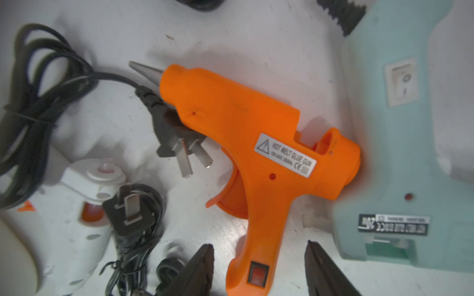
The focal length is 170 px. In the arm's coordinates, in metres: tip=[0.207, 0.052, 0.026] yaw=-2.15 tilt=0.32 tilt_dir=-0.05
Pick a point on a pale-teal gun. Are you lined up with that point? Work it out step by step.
Pale-teal gun: at (400, 153)
Where the gripper would land: (249, 247)
Offset right in the picture ≈ 0.065 m
Offset up in the picture ≈ 0.054 m
Picture right, in the arm's axes = (cos(yaw), sin(yaw)) = (cos(-2.15), sin(-2.15)) = (-0.547, -0.837)
Picture up, in the arm's axes = (-sin(yaw), cos(yaw)) = (0.837, -0.547)
Move = offset right × picture right + offset up × picture up = 0.065 × (-0.547, -0.837) + 0.054 × (0.837, -0.547) = (0.010, -0.084) m
Goal = tip + move = (0.207, 0.052) + (0.010, -0.084) = (0.217, -0.032) m
Distance to move = √(0.010² + (-0.084)²) = 0.085 m
Lined up (within 0.02 m)? 0.085 ≥ 0.02, so no
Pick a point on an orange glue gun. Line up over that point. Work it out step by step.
Orange glue gun: at (256, 143)
Where the gripper would land: (249, 247)
Offset right in the picture ≈ 0.003 m
Offset up in the picture ≈ 0.057 m
Picture right, in the arm's axes = (cos(yaw), sin(yaw)) = (cos(-2.15), sin(-2.15)) = (-0.547, -0.837)
Picture up, in the arm's axes = (-sin(yaw), cos(yaw)) = (0.837, -0.547)
Move = offset right × picture right + offset up × picture up = 0.003 × (-0.547, -0.837) + 0.057 × (0.837, -0.547) = (0.046, -0.034) m
Goal = tip + move = (0.207, 0.052) + (0.046, -0.034) = (0.253, 0.018) m
Distance to move = √(0.046² + (-0.034)²) = 0.057 m
Lined up to begin with (within 0.02 m)? 0.057 ≥ 0.02, so no
